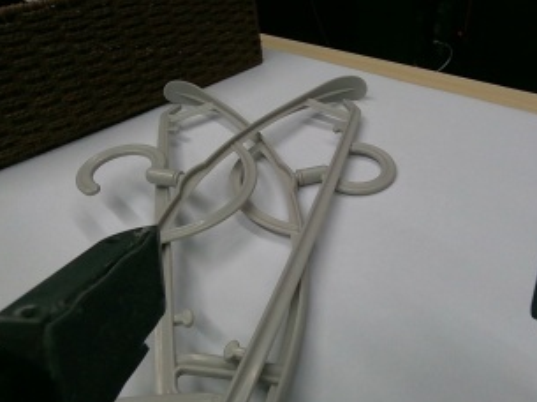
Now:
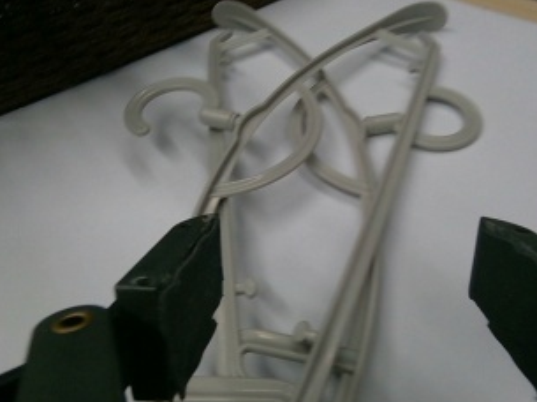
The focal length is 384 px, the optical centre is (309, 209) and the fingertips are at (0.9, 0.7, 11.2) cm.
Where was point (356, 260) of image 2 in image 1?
[282, 285]
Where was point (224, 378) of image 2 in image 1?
[158, 396]
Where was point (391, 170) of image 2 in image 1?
[317, 209]
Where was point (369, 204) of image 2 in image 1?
[297, 239]
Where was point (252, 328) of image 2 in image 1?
[188, 353]
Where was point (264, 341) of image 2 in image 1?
[198, 362]
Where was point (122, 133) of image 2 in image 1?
[74, 196]
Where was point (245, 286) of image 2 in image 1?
[182, 316]
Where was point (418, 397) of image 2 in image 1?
out of view
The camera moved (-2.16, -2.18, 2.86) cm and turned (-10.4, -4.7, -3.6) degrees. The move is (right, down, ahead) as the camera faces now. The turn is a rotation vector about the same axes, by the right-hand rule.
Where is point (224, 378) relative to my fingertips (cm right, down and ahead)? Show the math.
Match in image 1: (158, 396)
Lens distortion: small
Corrected for the turn = (158, 396) rotated by (10.4, 4.7, 3.6) degrees = (193, 304)
Disparity in y = 304 - 378 = -74 px
Pixels from centre = 304 - 209 = 95 px
Depth = (focal length * move down - pixels from centre * move ahead) / disparity = (384 * (-2.18) - 95 * 2.86) / (-74) = (-837.12 - 271.7) / (-74) = -1108.82 / (-74) = 15.0 cm
Right of the camera = (x - centre x) * depth / focal length = (224 - 309) * 15.0 / 384 = -3.3 cm
Down from the camera = (y - centre y) * depth / focal length = (378 - 209) * 15.0 / 384 = 6.6 cm
From the fingertips = (right, down, depth) - fingertips = (-3.3, 6.6, 15.0) - (0.9, 0.7, 11.2) = (-4.2, 5.9, 3.8) cm
Between the fingers? no
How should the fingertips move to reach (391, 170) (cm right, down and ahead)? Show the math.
Match in image 1: (317, 209)
Lens distortion: small
Corrected for the turn = (317, 209) rotated by (10.4, 4.7, 3.6) degrees = (351, 140)
Disparity in x = 351 - 391 = -40 px
Pixels from centre = 351 - 309 = 42 px
Depth = (focal length * move right - pixels from centre * move ahead) / disparity = (384 * (-2.16) - 42 * 2.86) / (-40) = (-829.44 - 120.12) / (-40) = -949.56 / (-40) = 23.7 cm
Right of the camera = (x - centre x) * depth / focal length = (391 - 309) * 23.7 / 384 = 5.1 cm
Down from the camera = (y - centre y) * depth / focal length = (170 - 209) * 23.7 / 384 = -2.4 cm
From the fingertips = (right, down, depth) - fingertips = (5.1, -2.4, 23.7) - (0.9, 0.7, 11.2) = (4.2, -3.1, 12.5) cm
Between the fingers? no
